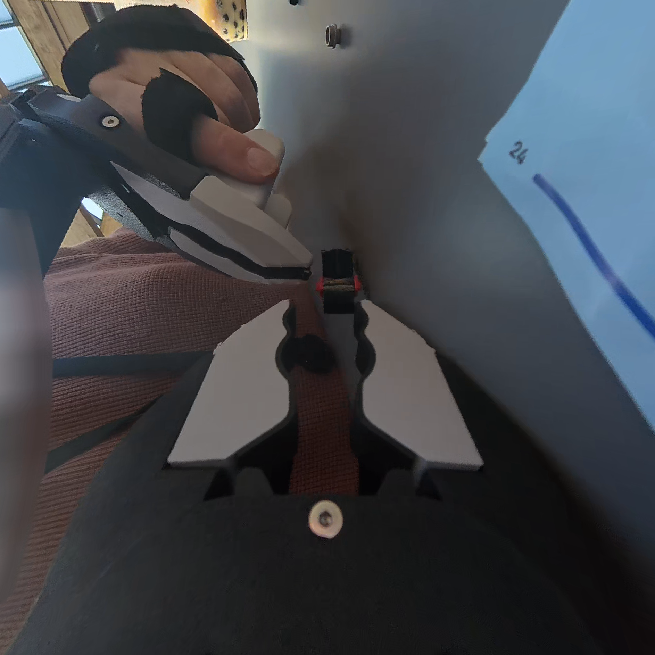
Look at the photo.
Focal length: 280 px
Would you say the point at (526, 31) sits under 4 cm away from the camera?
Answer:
No.
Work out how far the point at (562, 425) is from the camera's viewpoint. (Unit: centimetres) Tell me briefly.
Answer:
The camera is 6.3 cm from the point at (562, 425).
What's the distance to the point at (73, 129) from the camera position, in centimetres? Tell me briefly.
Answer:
Roughly 10.9 cm from the viewpoint.
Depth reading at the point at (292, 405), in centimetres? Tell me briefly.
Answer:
Around 7.5 cm.
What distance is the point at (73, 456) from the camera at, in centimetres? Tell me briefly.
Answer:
Around 19.0 cm.
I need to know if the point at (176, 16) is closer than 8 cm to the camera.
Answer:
No.
